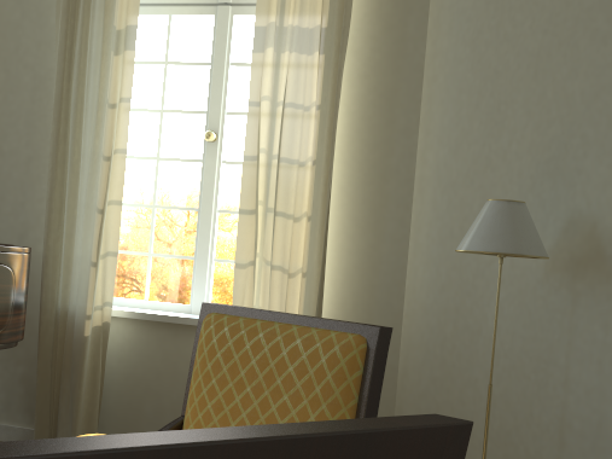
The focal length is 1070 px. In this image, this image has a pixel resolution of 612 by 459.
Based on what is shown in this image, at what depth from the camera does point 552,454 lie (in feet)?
15.3

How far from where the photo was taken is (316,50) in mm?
5715

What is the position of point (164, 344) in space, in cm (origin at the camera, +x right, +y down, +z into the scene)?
(-80, 65, 602)

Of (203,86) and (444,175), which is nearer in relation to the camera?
(444,175)

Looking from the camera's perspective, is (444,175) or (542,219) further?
(444,175)

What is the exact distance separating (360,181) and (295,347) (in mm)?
3152

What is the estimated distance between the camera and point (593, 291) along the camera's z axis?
455 centimetres

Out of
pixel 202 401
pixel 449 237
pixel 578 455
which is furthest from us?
pixel 449 237

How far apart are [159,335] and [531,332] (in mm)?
2176

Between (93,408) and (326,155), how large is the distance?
1912 mm

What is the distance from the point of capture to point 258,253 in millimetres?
5829

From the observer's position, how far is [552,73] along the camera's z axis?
489cm

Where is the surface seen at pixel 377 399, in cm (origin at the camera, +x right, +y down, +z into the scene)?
(17, 40, 257)

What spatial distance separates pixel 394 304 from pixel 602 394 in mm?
1466

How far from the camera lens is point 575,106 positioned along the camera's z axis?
15.6 ft

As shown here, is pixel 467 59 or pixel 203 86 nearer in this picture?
pixel 467 59

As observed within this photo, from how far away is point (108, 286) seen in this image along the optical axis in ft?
19.5

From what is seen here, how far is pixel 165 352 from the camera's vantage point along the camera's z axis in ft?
19.7

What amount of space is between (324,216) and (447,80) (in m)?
0.94

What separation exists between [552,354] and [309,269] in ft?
4.67

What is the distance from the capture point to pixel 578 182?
15.4 feet

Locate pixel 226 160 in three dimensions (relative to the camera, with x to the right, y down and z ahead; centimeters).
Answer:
(-47, -41, 631)

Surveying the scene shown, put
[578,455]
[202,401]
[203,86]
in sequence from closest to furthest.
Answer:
[202,401] → [578,455] → [203,86]
